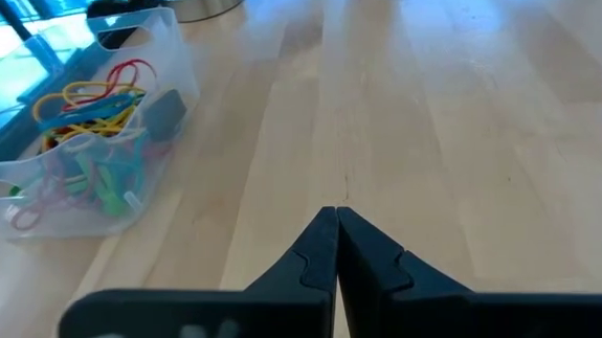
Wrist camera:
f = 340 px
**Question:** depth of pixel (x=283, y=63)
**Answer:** approximately 35.4 centimeters

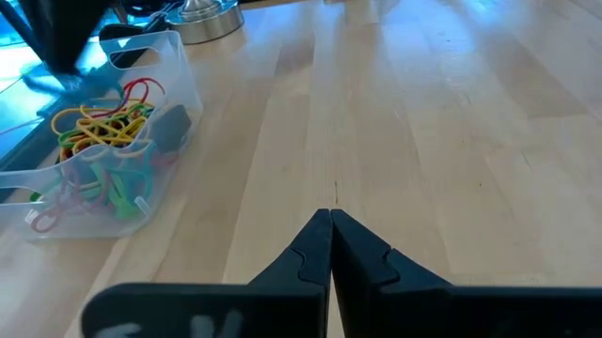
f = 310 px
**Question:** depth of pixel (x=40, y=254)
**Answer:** approximately 22.9 centimeters

